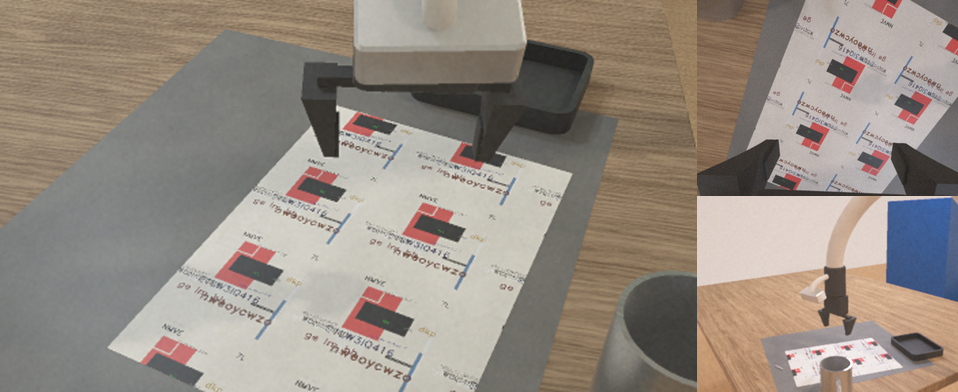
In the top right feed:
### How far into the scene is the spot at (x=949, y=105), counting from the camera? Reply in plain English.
The picture puts the spot at (x=949, y=105) at a depth of 0.222 m.

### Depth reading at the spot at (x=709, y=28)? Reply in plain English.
The camera is separated from the spot at (x=709, y=28) by 0.200 m.

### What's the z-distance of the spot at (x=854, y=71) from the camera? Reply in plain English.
In this image, the depth of the spot at (x=854, y=71) is roughly 0.211 m.

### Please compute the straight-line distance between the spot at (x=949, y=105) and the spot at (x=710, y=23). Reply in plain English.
Going straight from the spot at (x=949, y=105) to the spot at (x=710, y=23) covers 0.297 m.

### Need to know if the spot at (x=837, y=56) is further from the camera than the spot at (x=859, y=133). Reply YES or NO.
NO

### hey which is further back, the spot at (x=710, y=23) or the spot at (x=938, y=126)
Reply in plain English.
Of the spot at (x=710, y=23) and the spot at (x=938, y=126), the more remote from the camera is the spot at (x=938, y=126).

